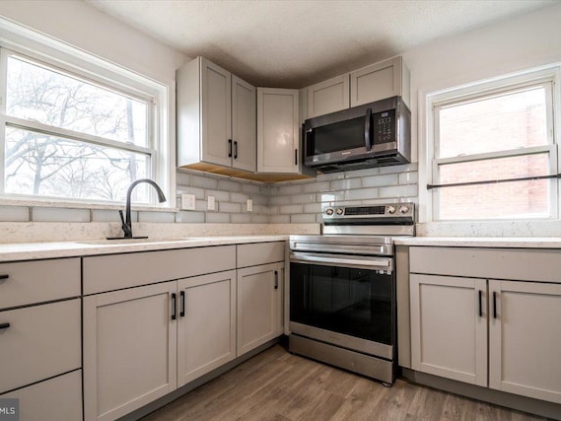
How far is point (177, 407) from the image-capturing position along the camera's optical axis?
162 cm

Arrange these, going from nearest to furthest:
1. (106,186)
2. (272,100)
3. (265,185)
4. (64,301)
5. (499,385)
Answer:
(64,301), (499,385), (106,186), (272,100), (265,185)

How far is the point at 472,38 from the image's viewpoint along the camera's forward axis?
2278 mm

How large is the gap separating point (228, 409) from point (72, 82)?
2249 millimetres

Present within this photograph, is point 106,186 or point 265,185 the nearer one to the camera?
point 106,186

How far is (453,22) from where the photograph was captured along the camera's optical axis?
7.12 feet

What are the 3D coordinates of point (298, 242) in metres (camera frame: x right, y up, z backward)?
(0.13, -0.25, -2.32)

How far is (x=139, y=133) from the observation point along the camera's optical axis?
2.26 m

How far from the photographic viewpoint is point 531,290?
1613 mm

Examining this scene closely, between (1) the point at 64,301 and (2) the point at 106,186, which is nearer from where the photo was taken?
(1) the point at 64,301

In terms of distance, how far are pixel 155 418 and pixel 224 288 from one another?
30.1 inches

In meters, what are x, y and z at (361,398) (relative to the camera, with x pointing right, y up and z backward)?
(0.47, -1.10, -1.74)

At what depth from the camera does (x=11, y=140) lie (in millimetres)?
1612

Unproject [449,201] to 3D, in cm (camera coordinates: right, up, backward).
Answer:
(132, 7, -239)

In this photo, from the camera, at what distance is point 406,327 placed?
6.37ft

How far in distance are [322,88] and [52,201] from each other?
2.21 meters

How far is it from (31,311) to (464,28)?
10.2 feet

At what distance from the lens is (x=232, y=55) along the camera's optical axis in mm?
2490

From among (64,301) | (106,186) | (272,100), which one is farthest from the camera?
(272,100)

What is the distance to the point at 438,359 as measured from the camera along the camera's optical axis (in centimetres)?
184

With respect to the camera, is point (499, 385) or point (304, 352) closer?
point (499, 385)

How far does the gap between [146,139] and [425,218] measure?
2301 mm

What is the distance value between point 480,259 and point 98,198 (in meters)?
2.42
